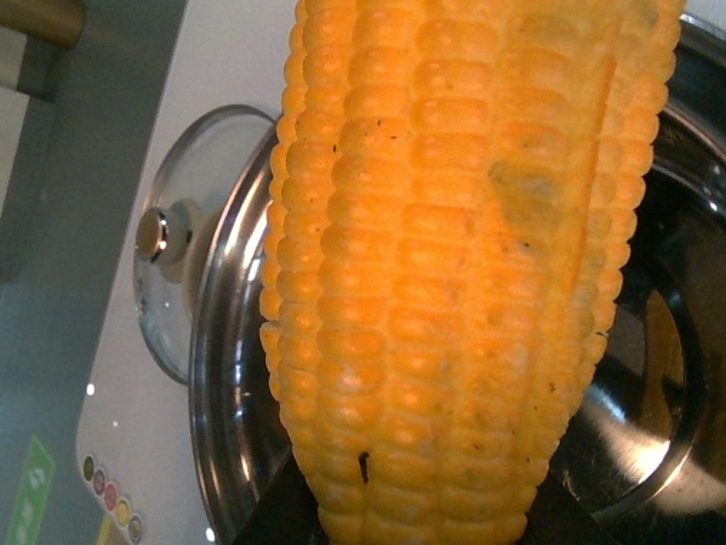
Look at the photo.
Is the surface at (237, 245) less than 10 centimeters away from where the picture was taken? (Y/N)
N
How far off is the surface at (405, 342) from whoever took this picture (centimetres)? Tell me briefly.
Maybe 6.4 centimeters.
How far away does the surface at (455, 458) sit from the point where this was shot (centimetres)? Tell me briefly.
Approximately 6.5 centimeters.
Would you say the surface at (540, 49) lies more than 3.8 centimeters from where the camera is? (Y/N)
Y
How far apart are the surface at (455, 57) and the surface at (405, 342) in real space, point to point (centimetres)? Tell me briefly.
approx 3.2 centimeters
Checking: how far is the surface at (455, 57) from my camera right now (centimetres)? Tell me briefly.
That's 6.2 centimeters.
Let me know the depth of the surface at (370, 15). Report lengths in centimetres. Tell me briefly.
Maybe 6.5 centimeters.
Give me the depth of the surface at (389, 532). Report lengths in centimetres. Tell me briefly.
It's 6.6 centimeters away.
